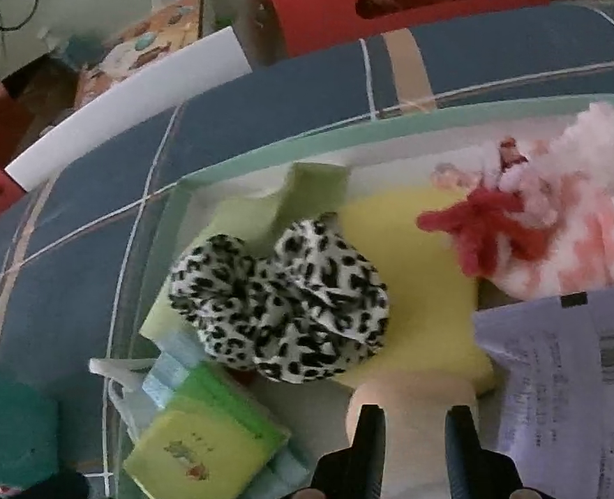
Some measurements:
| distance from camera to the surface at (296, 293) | 165 mm |
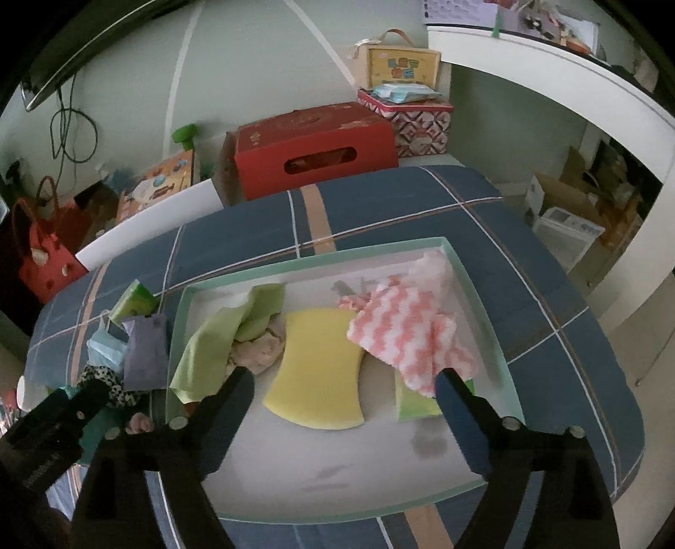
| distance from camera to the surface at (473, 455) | 64 mm |
